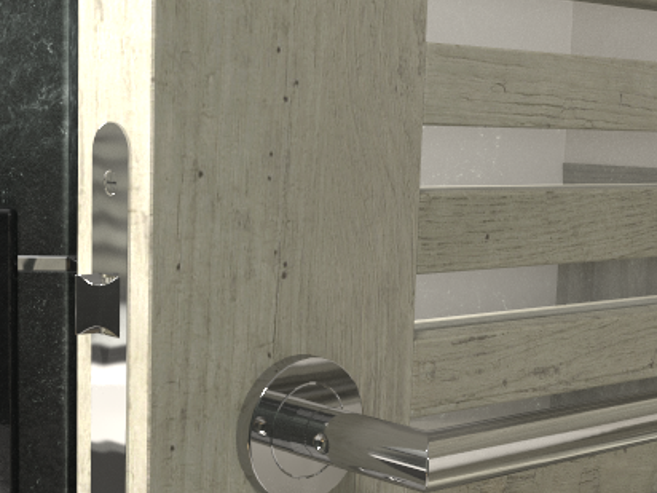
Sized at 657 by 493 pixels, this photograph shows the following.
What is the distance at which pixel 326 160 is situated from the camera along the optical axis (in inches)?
22.7

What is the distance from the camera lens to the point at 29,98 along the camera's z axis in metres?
2.44

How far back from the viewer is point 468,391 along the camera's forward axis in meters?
0.65

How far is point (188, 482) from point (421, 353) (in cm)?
13

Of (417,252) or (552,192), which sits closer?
(417,252)

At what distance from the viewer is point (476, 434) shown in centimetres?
53

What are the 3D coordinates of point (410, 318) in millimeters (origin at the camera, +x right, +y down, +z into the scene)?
(37, 32, 618)

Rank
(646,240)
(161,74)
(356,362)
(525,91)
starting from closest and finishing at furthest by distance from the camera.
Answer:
1. (161,74)
2. (356,362)
3. (525,91)
4. (646,240)

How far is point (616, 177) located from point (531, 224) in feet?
0.31

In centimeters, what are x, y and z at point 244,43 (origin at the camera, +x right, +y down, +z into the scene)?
(-3, -8, 54)

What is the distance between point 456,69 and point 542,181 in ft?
0.34

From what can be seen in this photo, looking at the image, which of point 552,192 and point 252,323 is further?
point 552,192

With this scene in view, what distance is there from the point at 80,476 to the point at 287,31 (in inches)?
7.8

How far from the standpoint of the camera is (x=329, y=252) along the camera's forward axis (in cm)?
58

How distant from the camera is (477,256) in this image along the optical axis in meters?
0.64

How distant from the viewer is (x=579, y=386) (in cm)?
70

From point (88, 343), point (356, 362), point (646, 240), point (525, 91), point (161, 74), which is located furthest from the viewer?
point (646, 240)

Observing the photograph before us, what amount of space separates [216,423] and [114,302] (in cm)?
6

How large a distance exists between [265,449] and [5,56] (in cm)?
198

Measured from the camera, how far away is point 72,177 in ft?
7.95

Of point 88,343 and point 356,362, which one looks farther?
point 356,362

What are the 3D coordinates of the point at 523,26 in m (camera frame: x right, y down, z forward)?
(0.09, -0.11, 0.68)

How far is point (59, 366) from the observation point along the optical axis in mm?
2498
